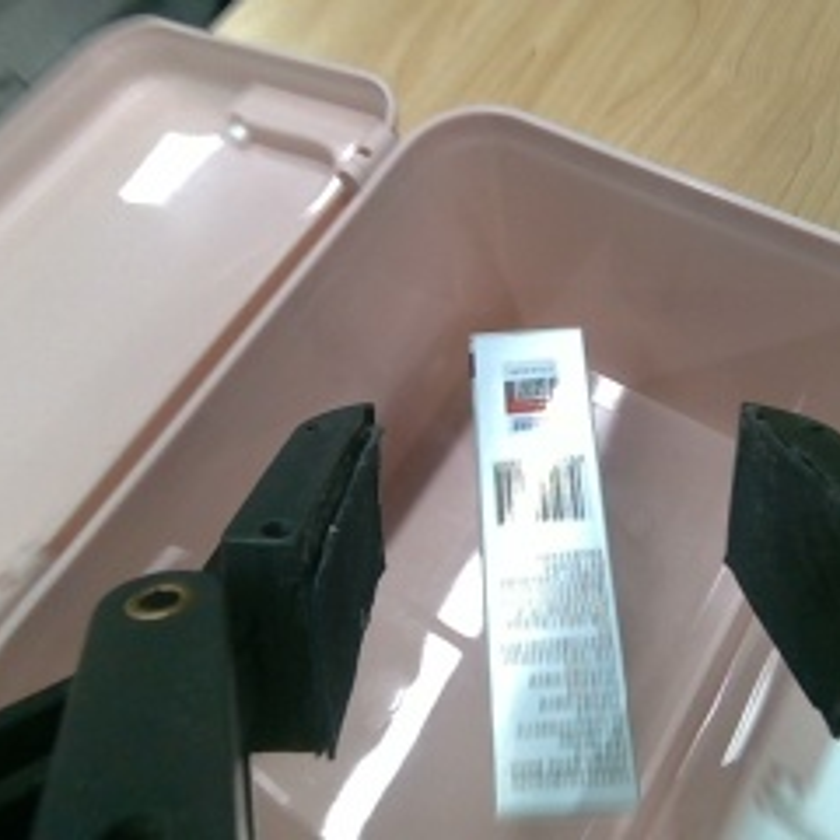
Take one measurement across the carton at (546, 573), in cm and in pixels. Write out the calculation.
Real span ≈ 3.4 cm
Edges: (484, 577), (610, 569)
Span in the image = √((610 − 484)² + (577 − 569)²) = 126 px
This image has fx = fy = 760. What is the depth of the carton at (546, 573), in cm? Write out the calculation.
Depth = focal length × real span / span in the image = 760 × 3.4 / 126 = 20.5 cm
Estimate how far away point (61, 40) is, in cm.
134.6
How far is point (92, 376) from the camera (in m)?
0.245
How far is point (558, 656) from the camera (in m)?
0.195
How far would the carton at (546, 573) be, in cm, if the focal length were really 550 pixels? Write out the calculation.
Depth = focal length × real span / span in the image = 550 × 3.4 / 126 = 14.8 cm
